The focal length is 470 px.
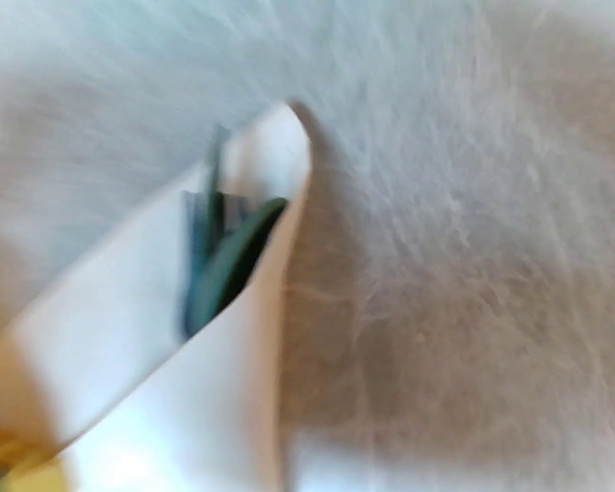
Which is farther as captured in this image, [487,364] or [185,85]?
[185,85]

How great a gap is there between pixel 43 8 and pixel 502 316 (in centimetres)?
23.4

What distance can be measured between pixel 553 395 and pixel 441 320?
1.75 inches

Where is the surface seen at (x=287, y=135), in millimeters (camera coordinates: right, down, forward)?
(-6, -35, 143)

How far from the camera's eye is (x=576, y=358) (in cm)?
12.3

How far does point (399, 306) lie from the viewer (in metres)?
0.133

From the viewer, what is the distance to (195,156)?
147 mm

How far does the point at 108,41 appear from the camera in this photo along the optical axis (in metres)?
0.159

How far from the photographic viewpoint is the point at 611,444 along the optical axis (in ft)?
0.383

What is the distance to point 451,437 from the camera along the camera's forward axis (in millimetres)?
126

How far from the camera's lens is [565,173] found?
0.423 feet

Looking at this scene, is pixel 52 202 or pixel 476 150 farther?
pixel 52 202

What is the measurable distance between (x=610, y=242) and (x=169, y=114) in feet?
0.499

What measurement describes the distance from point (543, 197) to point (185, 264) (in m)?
0.114

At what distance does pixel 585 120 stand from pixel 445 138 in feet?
0.170

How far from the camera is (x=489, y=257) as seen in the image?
0.130 meters

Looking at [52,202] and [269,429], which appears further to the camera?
[52,202]

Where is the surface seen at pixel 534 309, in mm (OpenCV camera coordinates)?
(69, 17, 127)

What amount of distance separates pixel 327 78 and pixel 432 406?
107mm

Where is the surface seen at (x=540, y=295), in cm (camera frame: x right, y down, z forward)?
(7.0, 1.3, 12.7)

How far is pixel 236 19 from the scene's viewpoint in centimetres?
15.1
